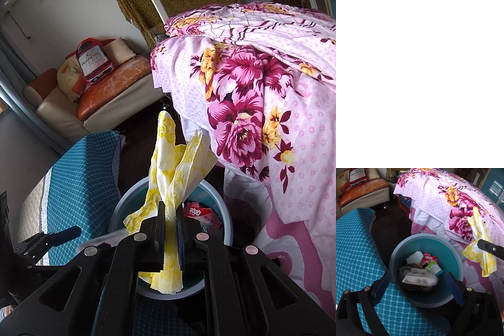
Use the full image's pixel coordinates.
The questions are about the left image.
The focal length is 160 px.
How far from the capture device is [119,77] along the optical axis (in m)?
0.962

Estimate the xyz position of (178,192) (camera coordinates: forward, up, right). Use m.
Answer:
(0.109, -0.017, 0.008)

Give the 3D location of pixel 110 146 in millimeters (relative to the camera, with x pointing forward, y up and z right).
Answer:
(520, 72, -197)

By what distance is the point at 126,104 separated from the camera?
40.56 inches

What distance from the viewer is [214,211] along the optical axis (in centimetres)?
33.8

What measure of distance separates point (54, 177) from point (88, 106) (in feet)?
2.368

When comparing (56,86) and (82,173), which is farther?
(56,86)

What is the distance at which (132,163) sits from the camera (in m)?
1.109

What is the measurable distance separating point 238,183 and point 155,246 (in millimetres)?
292

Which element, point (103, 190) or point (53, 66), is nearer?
point (103, 190)

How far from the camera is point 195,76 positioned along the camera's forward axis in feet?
0.912

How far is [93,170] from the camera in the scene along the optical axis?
374 mm

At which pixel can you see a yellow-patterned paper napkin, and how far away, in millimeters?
(169, 165), 121 millimeters

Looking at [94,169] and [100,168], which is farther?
[100,168]

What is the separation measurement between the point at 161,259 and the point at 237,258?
37 millimetres

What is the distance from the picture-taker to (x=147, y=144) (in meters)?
1.143

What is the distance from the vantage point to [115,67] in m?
1.070

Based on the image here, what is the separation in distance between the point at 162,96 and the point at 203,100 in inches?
35.71
